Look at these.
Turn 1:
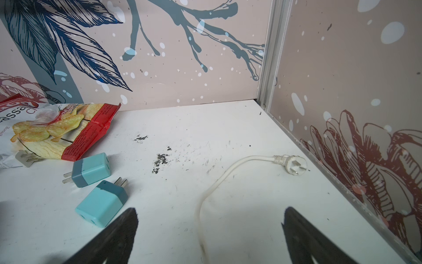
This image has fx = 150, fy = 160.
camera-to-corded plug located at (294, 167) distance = 25.1 cm.
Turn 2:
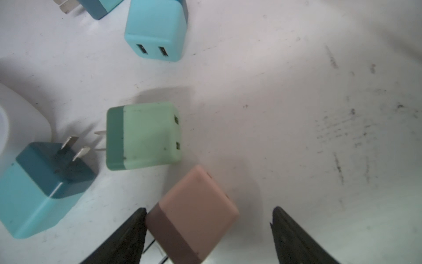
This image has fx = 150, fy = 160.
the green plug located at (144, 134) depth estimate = 9.7 cm.
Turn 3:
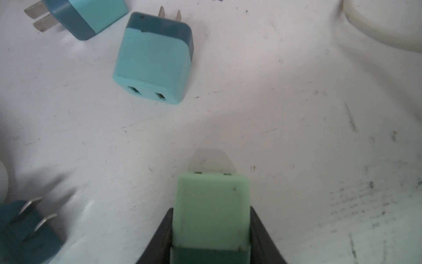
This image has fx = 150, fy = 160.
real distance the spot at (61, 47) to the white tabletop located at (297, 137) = 19.3 cm.
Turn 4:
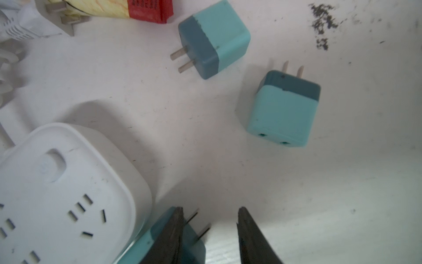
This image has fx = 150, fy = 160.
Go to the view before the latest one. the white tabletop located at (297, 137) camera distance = 10.9 cm.
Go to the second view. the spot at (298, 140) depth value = 11.7 cm.
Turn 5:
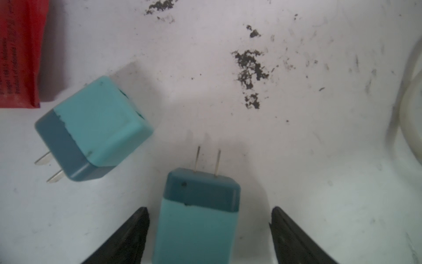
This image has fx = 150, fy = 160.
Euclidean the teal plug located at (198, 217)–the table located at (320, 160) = 9.5 cm.
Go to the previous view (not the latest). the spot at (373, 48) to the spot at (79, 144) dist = 25.7 cm.
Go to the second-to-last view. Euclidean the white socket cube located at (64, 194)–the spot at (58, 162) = 1.9 cm.
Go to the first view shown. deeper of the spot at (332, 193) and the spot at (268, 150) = The spot at (268, 150).
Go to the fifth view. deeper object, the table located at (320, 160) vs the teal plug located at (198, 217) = The table.
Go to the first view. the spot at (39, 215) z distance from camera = 20.6 cm.
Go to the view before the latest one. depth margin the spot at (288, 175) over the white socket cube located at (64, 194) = 3.0 cm.
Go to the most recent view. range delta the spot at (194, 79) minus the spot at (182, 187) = 3.8 cm.
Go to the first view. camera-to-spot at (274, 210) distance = 20.9 cm.
